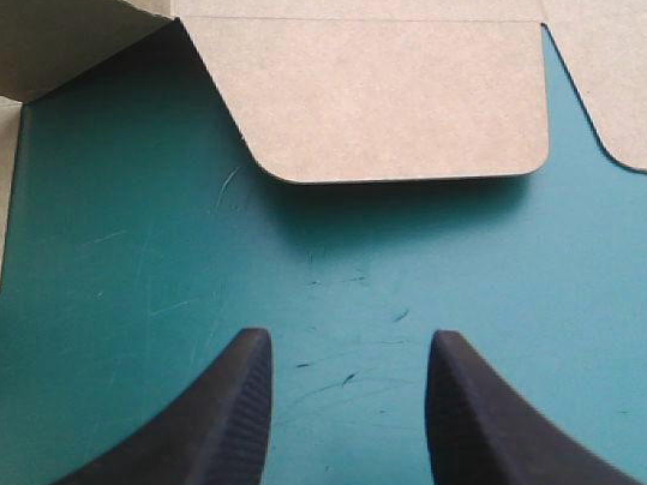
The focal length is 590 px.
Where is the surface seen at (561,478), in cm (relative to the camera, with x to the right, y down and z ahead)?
(2.8, 2.8, 7.2)

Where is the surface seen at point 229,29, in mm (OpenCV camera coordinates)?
(-42, -97, 268)

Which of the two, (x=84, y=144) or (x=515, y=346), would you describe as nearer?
(x=515, y=346)

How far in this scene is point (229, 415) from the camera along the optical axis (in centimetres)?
8.7

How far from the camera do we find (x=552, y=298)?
0.790 ft

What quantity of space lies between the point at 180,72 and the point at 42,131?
7.3 cm

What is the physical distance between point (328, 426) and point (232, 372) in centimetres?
14.0

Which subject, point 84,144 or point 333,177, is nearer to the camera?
point 333,177

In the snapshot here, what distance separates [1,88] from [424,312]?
22.5 cm

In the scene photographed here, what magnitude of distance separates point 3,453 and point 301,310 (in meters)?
0.13

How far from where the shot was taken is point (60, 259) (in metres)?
0.27

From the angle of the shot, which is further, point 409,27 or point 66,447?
point 409,27

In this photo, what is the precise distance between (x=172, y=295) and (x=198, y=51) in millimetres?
107

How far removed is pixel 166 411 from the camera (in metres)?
0.09

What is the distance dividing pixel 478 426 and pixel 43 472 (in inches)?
8.02

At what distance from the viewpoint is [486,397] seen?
9.2 centimetres

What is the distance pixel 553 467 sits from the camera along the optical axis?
74 millimetres

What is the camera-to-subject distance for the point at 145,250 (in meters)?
0.27

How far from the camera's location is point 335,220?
26.4 cm

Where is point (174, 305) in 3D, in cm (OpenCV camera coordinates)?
(-6.3, 2.6, 25.5)

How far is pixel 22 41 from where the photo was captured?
0.25 m
